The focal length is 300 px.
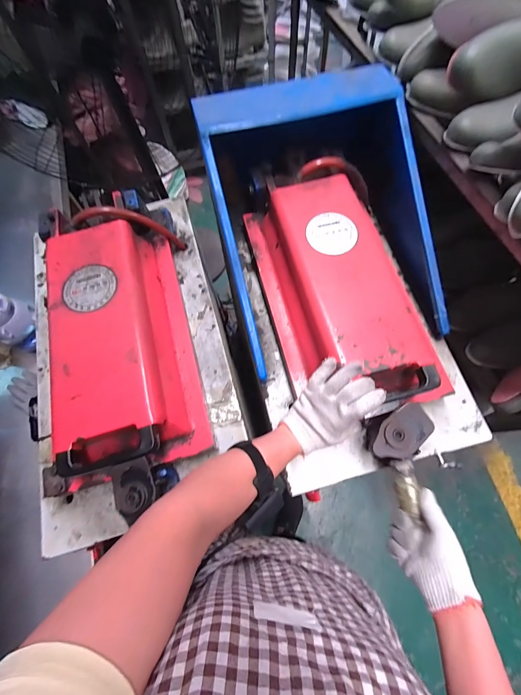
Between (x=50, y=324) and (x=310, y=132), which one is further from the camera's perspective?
(x=310, y=132)

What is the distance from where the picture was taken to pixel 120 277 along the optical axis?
541 mm

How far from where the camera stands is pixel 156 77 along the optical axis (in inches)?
54.67

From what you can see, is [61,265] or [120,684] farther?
[61,265]

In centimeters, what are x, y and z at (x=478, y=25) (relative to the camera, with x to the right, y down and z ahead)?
(36.8, -54.2, 50.1)

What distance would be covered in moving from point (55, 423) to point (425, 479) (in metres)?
1.49

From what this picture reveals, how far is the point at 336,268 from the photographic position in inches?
21.46

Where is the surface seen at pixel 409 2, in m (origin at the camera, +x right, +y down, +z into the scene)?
(0.284, -0.657, 0.565)

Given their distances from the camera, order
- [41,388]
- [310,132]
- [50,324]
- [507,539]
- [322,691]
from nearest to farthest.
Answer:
[322,691]
[50,324]
[41,388]
[310,132]
[507,539]

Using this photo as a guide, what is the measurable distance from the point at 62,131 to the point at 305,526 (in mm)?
1878

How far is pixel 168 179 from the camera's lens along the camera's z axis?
1665mm

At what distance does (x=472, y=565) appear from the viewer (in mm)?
1228

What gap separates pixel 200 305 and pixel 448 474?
1369mm

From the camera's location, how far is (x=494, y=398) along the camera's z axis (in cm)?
59.7

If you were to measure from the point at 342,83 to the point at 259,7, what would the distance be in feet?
4.20

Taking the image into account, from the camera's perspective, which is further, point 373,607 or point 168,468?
point 168,468

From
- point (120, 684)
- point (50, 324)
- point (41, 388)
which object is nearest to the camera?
point (120, 684)

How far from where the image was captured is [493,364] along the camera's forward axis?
637mm

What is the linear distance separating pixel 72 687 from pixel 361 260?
1.936ft

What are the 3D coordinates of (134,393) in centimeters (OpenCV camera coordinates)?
(-19.9, 7.3, 46.8)

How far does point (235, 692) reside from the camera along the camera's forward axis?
0.632 ft

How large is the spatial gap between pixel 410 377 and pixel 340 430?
0.561ft

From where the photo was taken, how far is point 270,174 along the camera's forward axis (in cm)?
64.8
